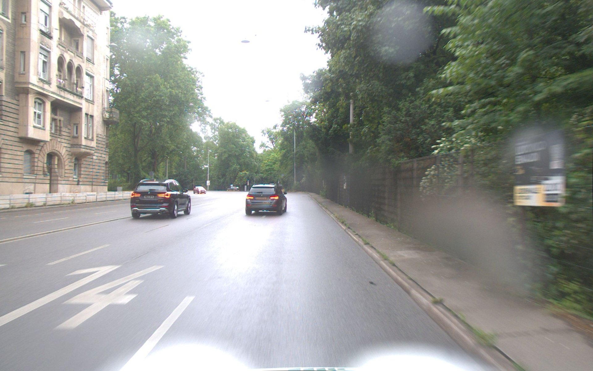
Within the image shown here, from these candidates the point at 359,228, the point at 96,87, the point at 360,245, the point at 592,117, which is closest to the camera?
the point at 592,117

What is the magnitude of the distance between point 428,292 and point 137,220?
51.2 ft

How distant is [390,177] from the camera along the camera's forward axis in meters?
16.1

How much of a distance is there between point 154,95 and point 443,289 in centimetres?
6211

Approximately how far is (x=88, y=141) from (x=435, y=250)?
40734mm

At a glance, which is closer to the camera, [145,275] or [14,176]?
[145,275]

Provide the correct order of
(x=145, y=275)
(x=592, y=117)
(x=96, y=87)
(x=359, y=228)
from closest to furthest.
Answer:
(x=592, y=117) < (x=145, y=275) < (x=359, y=228) < (x=96, y=87)

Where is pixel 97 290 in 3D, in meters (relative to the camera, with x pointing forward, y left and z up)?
(7.06, 2.89, -1.46)

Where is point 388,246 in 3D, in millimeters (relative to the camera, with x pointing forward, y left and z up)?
(10985, -1911, -1342)

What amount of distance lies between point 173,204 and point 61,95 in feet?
77.5

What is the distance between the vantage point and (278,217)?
2224 centimetres

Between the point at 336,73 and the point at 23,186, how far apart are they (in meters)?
27.0

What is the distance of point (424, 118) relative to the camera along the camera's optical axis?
48.3ft

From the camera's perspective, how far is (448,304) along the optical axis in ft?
19.3

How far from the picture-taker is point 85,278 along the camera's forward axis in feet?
26.0

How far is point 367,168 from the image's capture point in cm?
2159

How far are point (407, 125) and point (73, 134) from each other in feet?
120

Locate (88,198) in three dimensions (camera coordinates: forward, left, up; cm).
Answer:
(4039, 1721, -121)

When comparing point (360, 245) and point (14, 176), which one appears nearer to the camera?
point (360, 245)

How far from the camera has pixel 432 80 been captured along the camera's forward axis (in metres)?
15.4

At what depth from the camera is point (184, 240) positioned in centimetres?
1307

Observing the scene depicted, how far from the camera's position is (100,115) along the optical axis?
163 feet

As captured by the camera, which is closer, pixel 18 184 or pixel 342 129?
pixel 342 129
